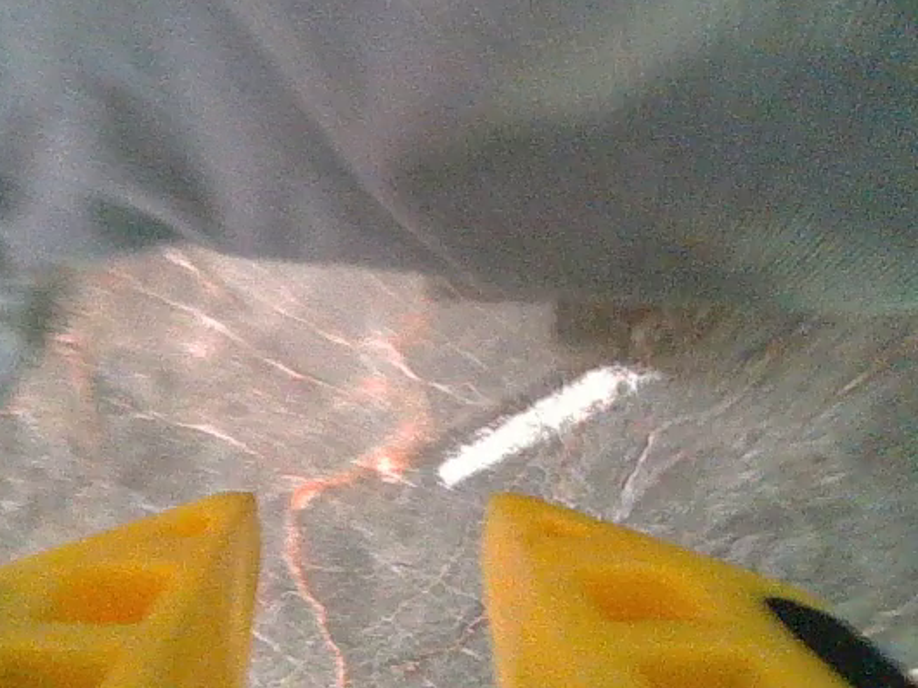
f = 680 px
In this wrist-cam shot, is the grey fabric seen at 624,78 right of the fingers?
Yep
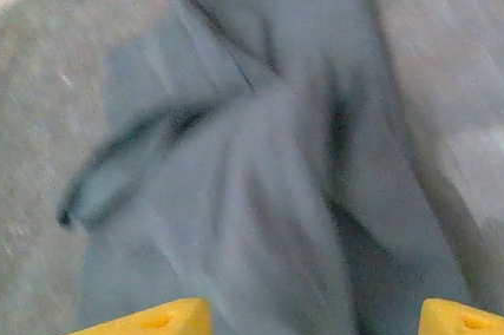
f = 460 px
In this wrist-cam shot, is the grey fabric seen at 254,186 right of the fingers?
Nope
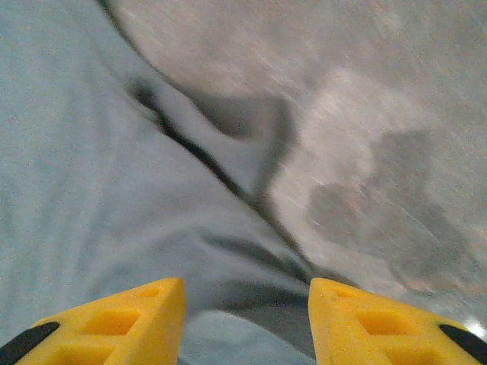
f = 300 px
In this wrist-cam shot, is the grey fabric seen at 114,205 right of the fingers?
Nope
